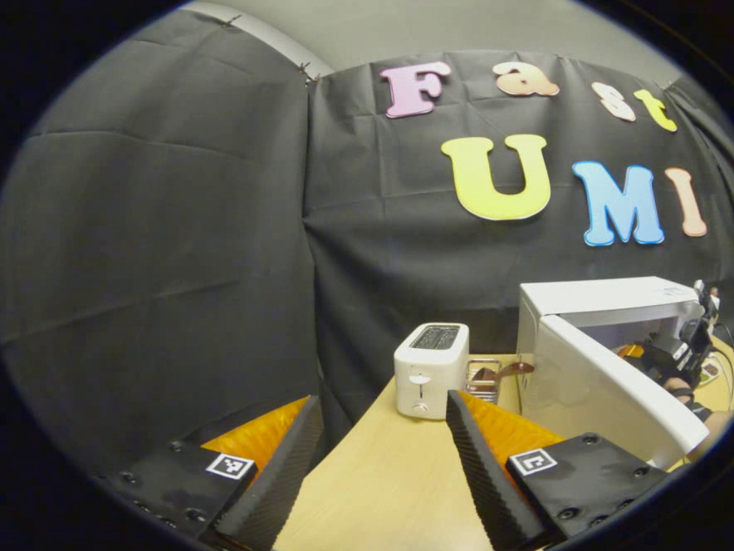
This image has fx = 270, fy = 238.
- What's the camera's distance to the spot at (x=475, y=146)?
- 72.3 cm.
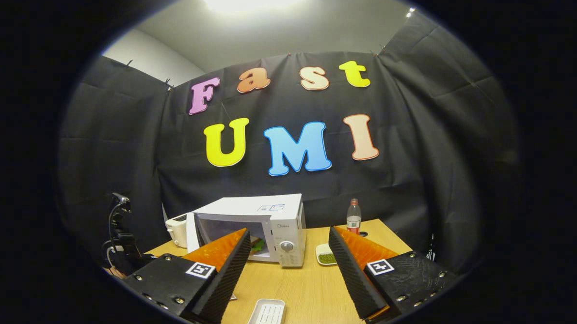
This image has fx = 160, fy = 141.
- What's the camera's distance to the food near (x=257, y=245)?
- 50.7 cm.
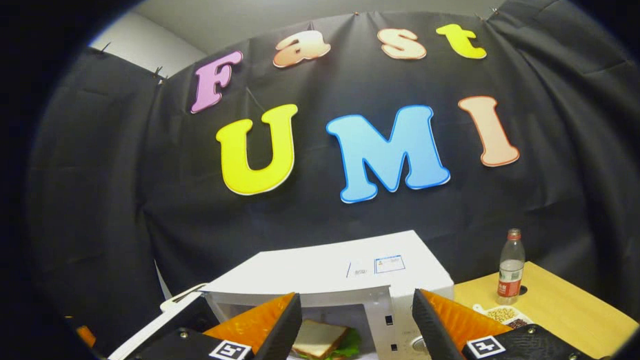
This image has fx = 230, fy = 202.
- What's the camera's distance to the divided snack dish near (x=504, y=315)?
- 24.8 cm.
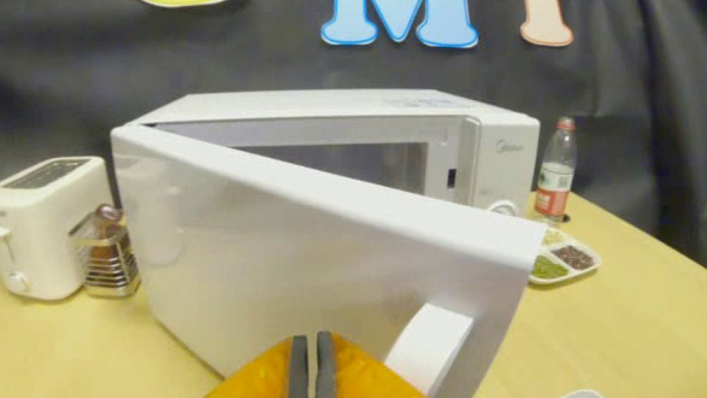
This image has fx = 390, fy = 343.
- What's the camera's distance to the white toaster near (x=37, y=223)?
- 36.8 cm.
